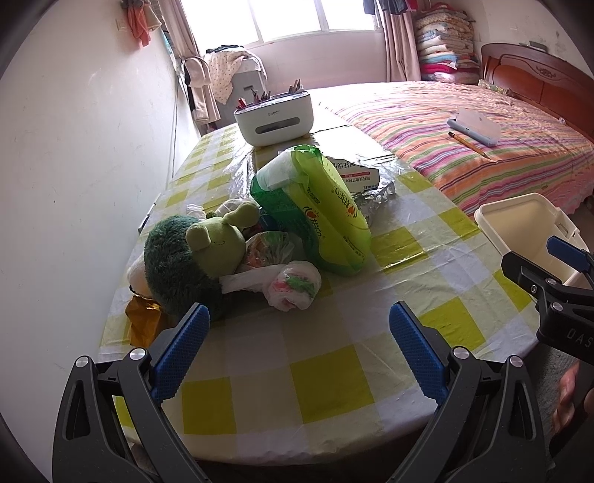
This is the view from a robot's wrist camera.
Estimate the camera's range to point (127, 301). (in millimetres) Approximately 272 millimetres
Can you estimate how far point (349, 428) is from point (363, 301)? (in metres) Approximately 0.116 metres
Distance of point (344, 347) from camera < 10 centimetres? No
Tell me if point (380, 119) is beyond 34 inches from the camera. No
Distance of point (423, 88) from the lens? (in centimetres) Approximately 96.6 centimetres
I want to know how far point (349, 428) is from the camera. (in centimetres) Approximately 12.6 centimetres
